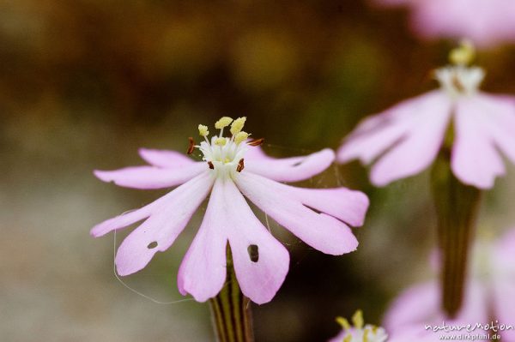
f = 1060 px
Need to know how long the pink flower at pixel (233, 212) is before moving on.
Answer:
1.9 centimeters
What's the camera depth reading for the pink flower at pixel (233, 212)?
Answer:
7.5 centimeters
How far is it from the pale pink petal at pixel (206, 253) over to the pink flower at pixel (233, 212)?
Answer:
0.5 centimeters
